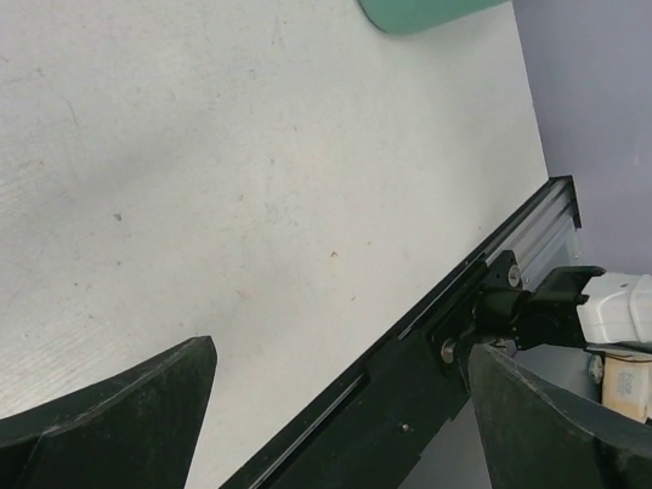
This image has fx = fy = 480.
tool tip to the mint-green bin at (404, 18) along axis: 39cm.
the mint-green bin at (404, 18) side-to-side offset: 4cm to the right.
